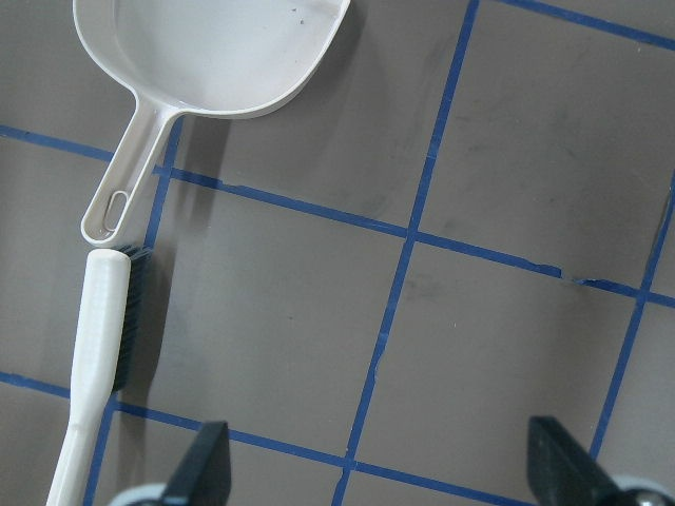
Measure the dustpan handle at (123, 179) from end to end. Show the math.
Real size ≈ 13.2 cm
Edge pixels: (93, 245), (159, 104)
Size in pixels = √((159 − 93)² + (245 − 104)²) = 156 px
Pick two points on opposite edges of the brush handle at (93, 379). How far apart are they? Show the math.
Real size ≈ 3.8 cm
Edge pixels: (71, 376), (112, 383)
Size in pixels = √((112 − 71)² + (383 − 376)²) = 42 px
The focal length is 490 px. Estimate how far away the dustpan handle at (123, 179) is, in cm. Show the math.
Depth = focal length × real size / size in pixels = 490 × 13.2 / 156 = 41.5 cm
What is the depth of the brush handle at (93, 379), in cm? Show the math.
Depth = focal length × real size / size in pixels = 490 × 3.8 / 42 = 44.3 cm
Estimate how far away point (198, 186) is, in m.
0.478
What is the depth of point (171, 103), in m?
0.427
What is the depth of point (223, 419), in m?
0.492
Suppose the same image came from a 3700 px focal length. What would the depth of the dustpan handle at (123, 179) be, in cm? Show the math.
Depth = focal length × real size / size in pixels = 3700 × 13.2 / 156 = 313.1 cm
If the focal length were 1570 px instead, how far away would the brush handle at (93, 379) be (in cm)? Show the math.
Depth = focal length × real size / size in pixels = 1570 × 3.8 / 42 = 142.0 cm
